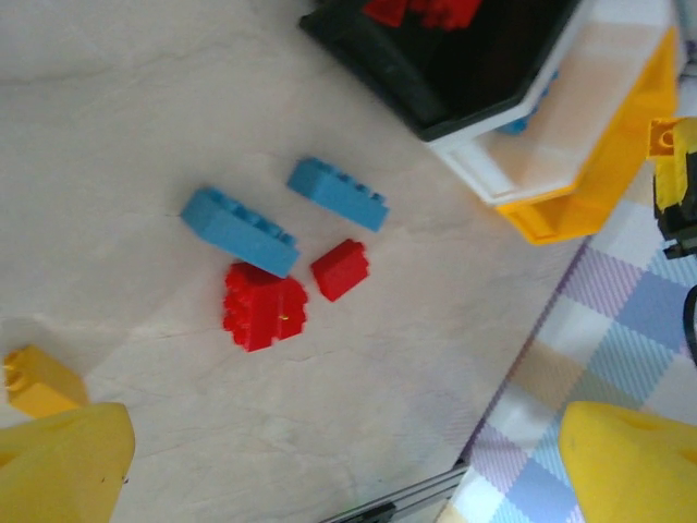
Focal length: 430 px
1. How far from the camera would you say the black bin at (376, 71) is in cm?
The distance from the camera to the black bin at (376, 71) is 23.0 cm.
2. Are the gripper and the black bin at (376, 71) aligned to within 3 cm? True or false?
False
